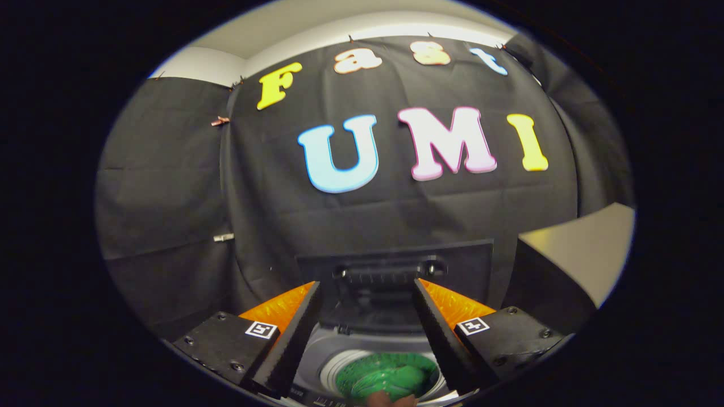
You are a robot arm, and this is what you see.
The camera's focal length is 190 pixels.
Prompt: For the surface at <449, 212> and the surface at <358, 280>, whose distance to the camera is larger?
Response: The surface at <449, 212>.

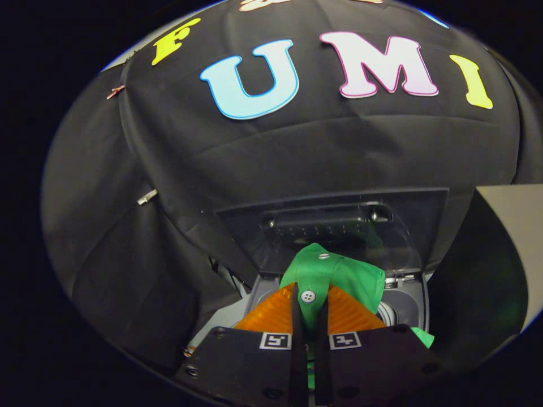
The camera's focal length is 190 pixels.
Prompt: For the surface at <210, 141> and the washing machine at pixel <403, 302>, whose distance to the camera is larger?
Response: The surface at <210, 141>.

